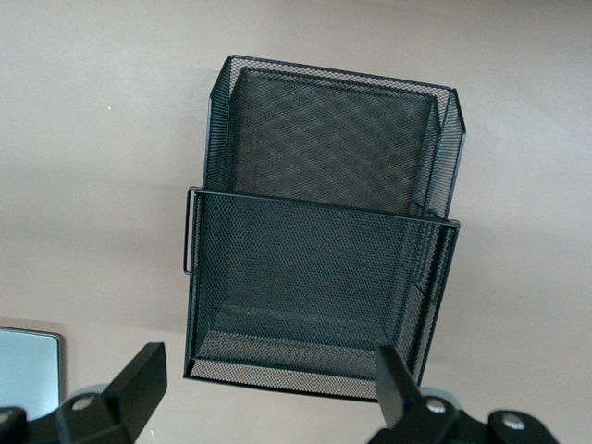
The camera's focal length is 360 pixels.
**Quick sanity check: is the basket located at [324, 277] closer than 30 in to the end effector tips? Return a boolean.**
True

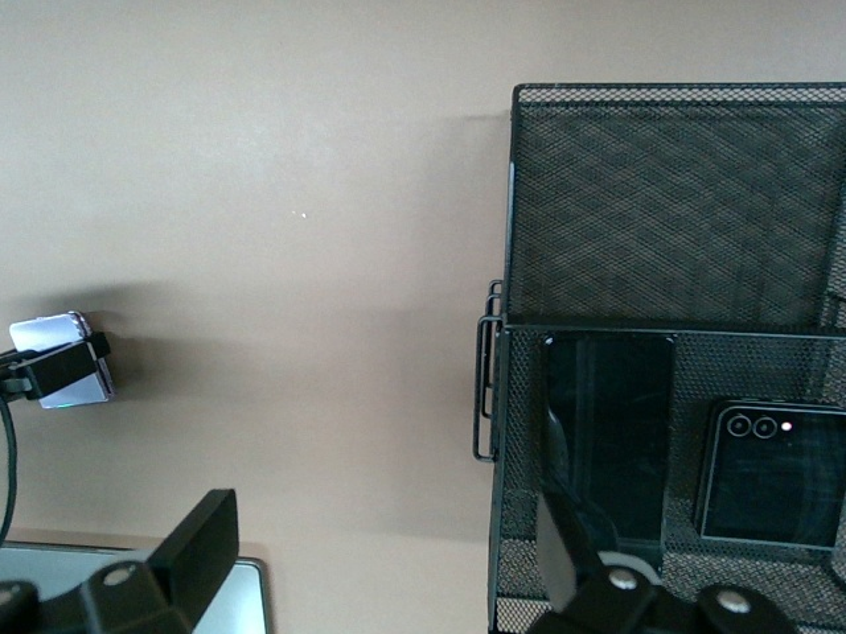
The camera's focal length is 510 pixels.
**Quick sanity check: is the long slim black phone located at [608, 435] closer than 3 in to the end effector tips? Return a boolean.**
False

